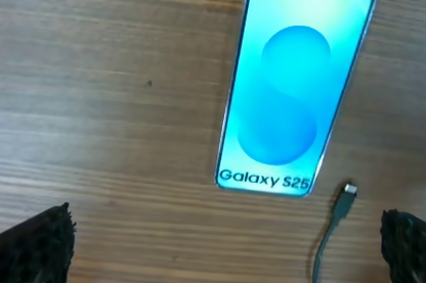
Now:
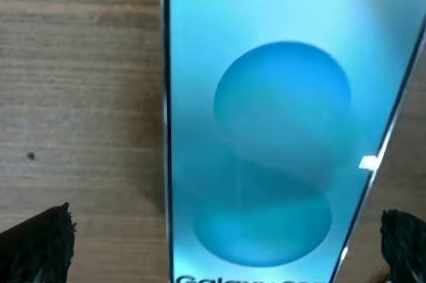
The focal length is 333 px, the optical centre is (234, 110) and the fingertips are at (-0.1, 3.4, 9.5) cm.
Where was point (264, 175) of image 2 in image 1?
[283, 99]
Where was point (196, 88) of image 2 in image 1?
[254, 45]
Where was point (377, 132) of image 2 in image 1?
[342, 79]
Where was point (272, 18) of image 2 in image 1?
[296, 14]
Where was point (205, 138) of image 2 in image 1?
[254, 74]
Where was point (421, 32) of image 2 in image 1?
[363, 27]
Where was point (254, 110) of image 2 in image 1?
[282, 60]
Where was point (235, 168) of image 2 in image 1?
[267, 93]
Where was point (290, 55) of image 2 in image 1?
[303, 33]
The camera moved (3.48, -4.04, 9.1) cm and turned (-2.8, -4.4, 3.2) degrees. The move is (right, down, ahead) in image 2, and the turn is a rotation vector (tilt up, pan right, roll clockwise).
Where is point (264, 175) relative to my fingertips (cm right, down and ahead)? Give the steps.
In image 1: (283, 99)
Lens distortion: small
Corrected for the turn = (283, 99) rotated by (2.8, 4.4, -3.2) degrees = (308, 79)
Shift in y = 79 − 175 = -96 px
Pixels from centre = 79 − 110 = -31 px
Depth = (focal length × move down − pixels from centre × move ahead) ÷ shift = (333 × (-4.04) − (-31) × 9.1) ÷ (-96) = (-1345.32 − (-282.1)) ÷ (-96) = -1063.22 ÷ (-96) = 11.1 cm
Right of the camera = (x − centre x) × depth ÷ focal length = (264 − 234) × 11.1 ÷ 333 = 1.0 cm
Down from the camera = (y − centre y) × depth ÷ focal length = (175 − 110) × 11.1 ÷ 333 = 2.2 cm
Offset = (right, down, depth) − fingertips = (1.0, 2.2, 11.1) − (-0.1, 3.4, 9.5) = (1.1, -1.2, 1.6) cm
Between the fingers? no
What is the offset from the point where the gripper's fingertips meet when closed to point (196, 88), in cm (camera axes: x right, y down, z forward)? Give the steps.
In image 1: (254, 45)
Lens distortion: small
Corrected for the turn = (254, 45) rotated by (2.8, 4.4, -3.2) degrees = (276, 26)
Shift in x = 276 − 196 = 80 px
Pixels from centre = 276 − 234 = 42 px
Depth = (focal length × move right − pixels from centre × move ahead) ÷ shift = (333 × 3.48 − 42 × 9.1) ÷ 80 = (1158.84 − 382.2) ÷ 80 = 776.64 ÷ 80 = 9.7 cm
Right of the camera = (x − centre x) × depth ÷ focal length = (196 − 234) × 9.7 ÷ 333 = -1.1 cm
Down from the camera = (y − centre y) × depth ÷ focal length = (88 − 110) × 9.7 ÷ 333 = -0.6 cm
Offset = (right, down, depth) − fingertips = (-1.1, -0.6, 9.7) − (-0.1, 3.4, 9.5) = (-1.0, -4.0, 0.2) cm
Between the fingers? no
